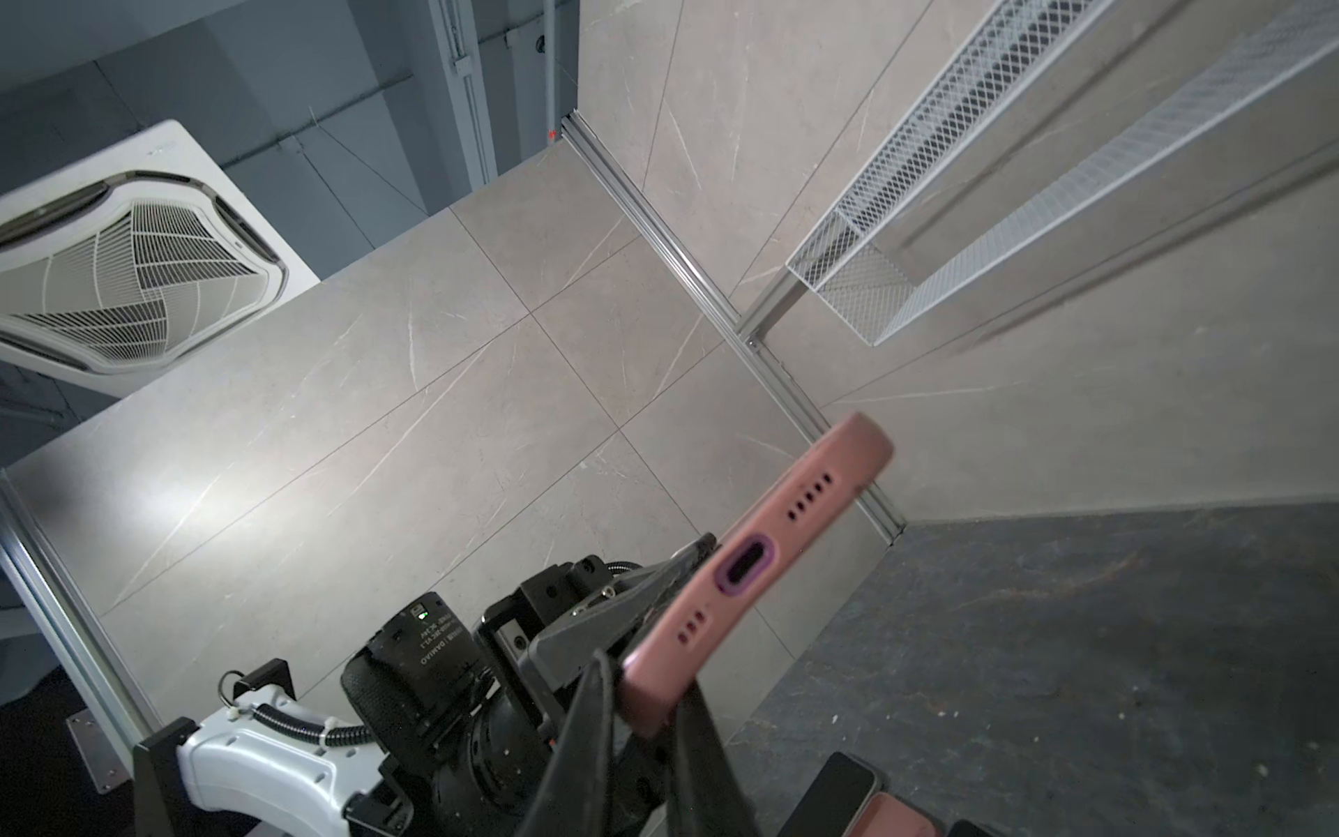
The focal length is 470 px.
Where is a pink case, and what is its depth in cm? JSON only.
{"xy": [769, 537], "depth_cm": 8.4}
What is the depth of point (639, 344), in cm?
85.9
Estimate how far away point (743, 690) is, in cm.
75.1
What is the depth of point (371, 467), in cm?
73.8
